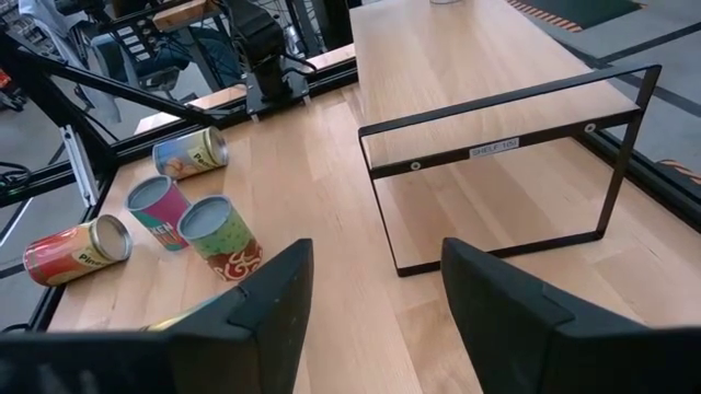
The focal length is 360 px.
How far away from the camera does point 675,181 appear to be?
1.145 feet

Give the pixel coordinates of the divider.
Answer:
(471,66)

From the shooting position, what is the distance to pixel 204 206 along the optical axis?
1.344 ft

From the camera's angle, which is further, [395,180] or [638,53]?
[638,53]

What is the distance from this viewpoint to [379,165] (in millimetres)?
279

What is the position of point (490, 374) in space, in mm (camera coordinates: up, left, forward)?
(-40, -32, 80)

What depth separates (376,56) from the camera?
1.369ft

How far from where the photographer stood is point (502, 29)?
38.0cm

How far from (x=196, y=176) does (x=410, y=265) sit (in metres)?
0.410

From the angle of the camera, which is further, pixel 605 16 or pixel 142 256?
pixel 605 16

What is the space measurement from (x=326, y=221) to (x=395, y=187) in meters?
0.099

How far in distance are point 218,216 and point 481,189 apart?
30.4cm

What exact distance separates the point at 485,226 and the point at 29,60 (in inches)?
27.91

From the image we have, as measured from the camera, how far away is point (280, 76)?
2.209 ft

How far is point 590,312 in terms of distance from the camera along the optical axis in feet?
0.205

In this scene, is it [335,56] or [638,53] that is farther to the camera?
[638,53]

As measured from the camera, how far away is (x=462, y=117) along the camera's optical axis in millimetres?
292

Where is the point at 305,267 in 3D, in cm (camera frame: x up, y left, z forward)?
(-1.8, 1.1, 8.8)
